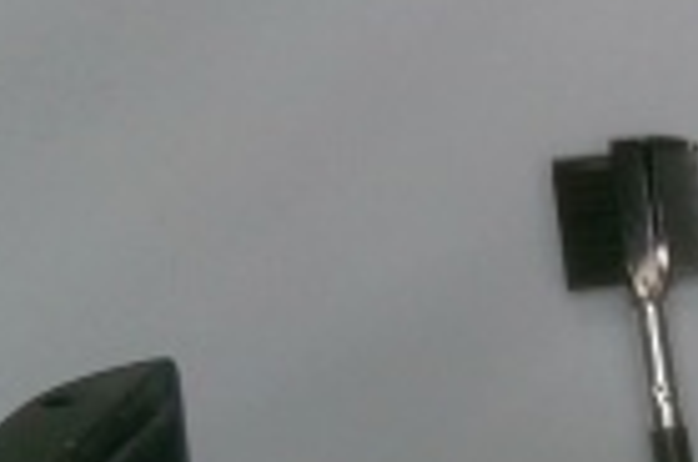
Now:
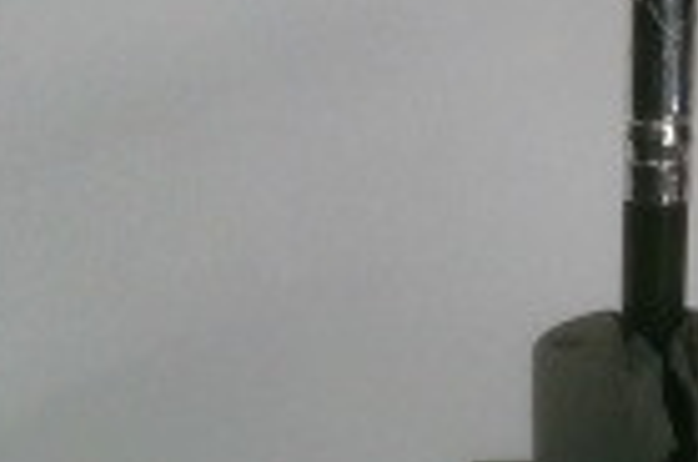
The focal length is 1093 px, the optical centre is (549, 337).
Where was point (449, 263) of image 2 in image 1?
[449, 7]
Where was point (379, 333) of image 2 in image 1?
[386, 100]
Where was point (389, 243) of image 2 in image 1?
out of view
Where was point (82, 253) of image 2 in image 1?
[58, 58]
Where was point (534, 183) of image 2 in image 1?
out of view
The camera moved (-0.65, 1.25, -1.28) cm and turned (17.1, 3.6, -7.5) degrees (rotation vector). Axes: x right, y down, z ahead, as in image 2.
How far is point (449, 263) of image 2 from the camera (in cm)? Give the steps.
In image 1: (449, 7)
Lens distortion: small
Without the rotation = (449, 7) rotated by (-17.1, -3.6, 7.5) degrees = (406, 327)
Parallax in y = 327 - 263 = 64 px
Pixels from centre = 327 - 337 = -10 px
Depth = (focal length × move down - pixels from centre × move ahead) / parallax = (1093 × 1.25 - (-10) × (-1.28)) / 64 = (1366.25 - 12.8) / 64 = 1353.45 / 64 = 21.1 cm
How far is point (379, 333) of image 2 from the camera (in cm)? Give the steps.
In image 1: (386, 100)
Lens distortion: small
Without the rotation = (386, 100) rotated by (-17.1, -3.6, 7.5) degrees = (330, 405)
Parallax in y = 405 - 333 = 72 px
Pixels from centre = 405 - 337 = 68 px
Depth = (focal length × move down - pixels from centre × move ahead) / parallax = (1093 × 1.25 - 68 × (-1.28)) / 72 = (1366.25 - (-87.04)) / 72 = 1453.29 / 72 = 20.2 cm
